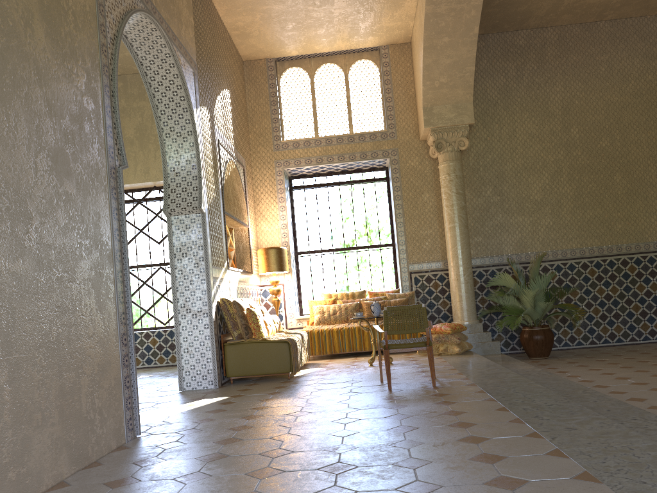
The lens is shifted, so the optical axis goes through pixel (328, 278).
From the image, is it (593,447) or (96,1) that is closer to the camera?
(593,447)

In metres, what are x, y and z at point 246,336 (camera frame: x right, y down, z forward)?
(-1.51, 1.07, 10.49)

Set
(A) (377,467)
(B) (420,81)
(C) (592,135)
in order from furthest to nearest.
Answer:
(C) (592,135) → (B) (420,81) → (A) (377,467)

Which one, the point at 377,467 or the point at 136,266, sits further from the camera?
the point at 136,266

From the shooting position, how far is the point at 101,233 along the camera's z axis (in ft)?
19.8

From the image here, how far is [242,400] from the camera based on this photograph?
8441 mm

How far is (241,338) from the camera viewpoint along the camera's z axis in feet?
35.5

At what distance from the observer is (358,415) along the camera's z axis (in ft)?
21.7

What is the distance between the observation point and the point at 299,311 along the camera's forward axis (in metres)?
15.9

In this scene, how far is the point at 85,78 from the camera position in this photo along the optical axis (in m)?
5.97

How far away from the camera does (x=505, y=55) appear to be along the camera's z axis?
48.5 ft

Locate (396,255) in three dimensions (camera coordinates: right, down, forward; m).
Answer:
(1.85, -0.63, 15.42)

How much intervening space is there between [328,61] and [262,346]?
8.81 meters

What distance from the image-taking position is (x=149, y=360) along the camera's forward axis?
1513 centimetres

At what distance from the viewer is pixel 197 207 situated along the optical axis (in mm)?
9878

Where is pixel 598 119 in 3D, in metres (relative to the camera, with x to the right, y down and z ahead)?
(6.93, -4.08, 14.59)

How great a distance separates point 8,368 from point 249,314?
621 centimetres

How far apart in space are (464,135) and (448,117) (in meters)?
0.58

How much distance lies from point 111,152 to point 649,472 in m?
5.99

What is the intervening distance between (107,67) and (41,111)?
1.75m

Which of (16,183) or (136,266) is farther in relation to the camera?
(136,266)

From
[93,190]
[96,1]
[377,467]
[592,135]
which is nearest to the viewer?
[377,467]

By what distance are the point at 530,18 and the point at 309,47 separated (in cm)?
561
